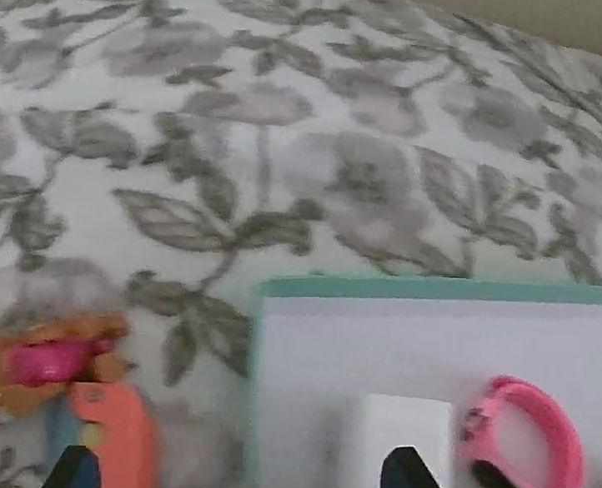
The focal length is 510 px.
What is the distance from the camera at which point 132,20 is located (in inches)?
12.33

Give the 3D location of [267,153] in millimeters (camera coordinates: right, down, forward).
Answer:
(-16, -45, 252)

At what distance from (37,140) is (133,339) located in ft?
0.400

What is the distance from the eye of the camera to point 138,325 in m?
0.205

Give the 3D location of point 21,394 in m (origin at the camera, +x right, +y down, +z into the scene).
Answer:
(-0.097, 0.050, 0.154)

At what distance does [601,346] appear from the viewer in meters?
0.232

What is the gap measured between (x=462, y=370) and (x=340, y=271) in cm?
7.1

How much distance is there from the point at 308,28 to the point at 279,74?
57 mm

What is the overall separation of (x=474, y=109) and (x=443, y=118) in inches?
1.13

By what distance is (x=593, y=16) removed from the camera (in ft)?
1.322

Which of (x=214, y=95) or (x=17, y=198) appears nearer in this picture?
(x=17, y=198)

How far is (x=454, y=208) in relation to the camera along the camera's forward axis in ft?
0.860

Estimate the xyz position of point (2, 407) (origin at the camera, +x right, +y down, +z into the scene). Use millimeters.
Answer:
(-107, 56, 155)

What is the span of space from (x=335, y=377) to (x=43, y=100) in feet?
0.731

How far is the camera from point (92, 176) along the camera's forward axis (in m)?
0.241

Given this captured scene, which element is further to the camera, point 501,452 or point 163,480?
point 501,452

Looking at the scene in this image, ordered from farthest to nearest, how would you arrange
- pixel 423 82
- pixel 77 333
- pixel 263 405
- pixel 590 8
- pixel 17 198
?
pixel 590 8, pixel 423 82, pixel 17 198, pixel 263 405, pixel 77 333

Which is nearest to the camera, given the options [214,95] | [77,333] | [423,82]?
[77,333]

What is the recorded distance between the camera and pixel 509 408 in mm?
207

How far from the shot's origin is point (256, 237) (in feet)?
0.772

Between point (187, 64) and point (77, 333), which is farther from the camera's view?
point (187, 64)

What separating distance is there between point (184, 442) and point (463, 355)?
125mm

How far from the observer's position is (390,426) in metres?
0.169
